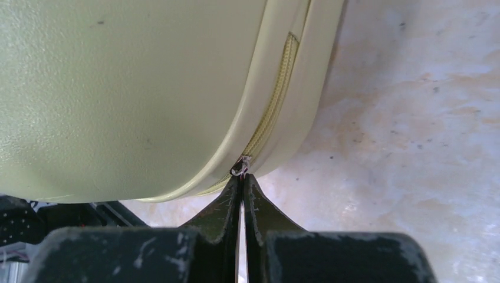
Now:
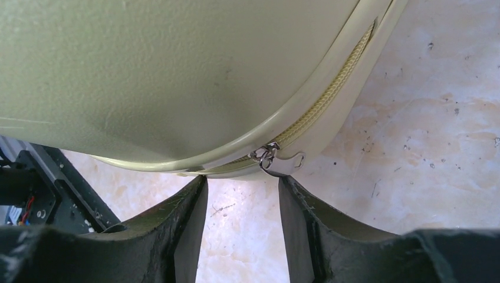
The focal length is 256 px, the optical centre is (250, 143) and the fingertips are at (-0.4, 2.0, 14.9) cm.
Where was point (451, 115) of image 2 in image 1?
[431, 94]
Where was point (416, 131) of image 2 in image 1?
[401, 115]
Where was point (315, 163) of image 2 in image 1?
[312, 159]
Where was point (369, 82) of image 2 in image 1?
[348, 74]
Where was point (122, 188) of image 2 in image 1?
[154, 206]
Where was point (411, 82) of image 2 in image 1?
[388, 67]
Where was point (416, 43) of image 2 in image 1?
[387, 26]
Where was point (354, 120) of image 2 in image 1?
[341, 114]
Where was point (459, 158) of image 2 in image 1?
[444, 136]
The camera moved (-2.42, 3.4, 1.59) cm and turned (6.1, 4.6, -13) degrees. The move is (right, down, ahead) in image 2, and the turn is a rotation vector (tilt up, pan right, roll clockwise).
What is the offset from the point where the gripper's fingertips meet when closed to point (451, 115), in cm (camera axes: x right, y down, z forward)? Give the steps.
Same point in image 1: (431, 94)
Lens distortion: small
With the camera's turn undone = (431, 94) rotated by (-6.1, -4.6, 13) degrees = (404, 160)
Parallax in x = 404 − 451 = -47 px
Pixels from centre = 404 − 250 = 154 px
Depth = (focal length × move right − pixels from centre × move ahead) / parallax = (256 × (-2.42) − 154 × 1.59) / (-47) = (-619.52 − 244.86) / (-47) = -864.38 / (-47) = 18.4 cm
Right of the camera ≈ 14.7 cm
Down from the camera ≈ -2.0 cm
Offset = (right, down, depth) − fingertips = (14.7, -2.0, 18.4) − (-0.4, 2.0, 14.9) = (15.1, -4.0, 3.5) cm
Between the fingers? no
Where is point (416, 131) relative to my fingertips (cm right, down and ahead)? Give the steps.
Same point in image 1: (401, 115)
Lens distortion: small
With the camera's turn undone = (401, 115) rotated by (-6.1, -4.6, 13) degrees = (374, 174)
Parallax in y = 174 − 131 = 43 px
Pixels from centre = 174 − 143 = 31 px
Depth = (focal length × move down − pixels from centre × move ahead) / parallax = (256 × 3.4 − 31 × 1.59) / 43 = (870.4 − 49.29) / 43 = 821.11 / 43 = 19.1 cm
Right of the camera ≈ 12.6 cm
Down from the camera ≈ -0.9 cm
Offset = (right, down, depth) − fingertips = (12.6, -0.9, 19.1) − (-0.4, 2.0, 14.9) = (13.0, -2.9, 4.2) cm
Between the fingers? no
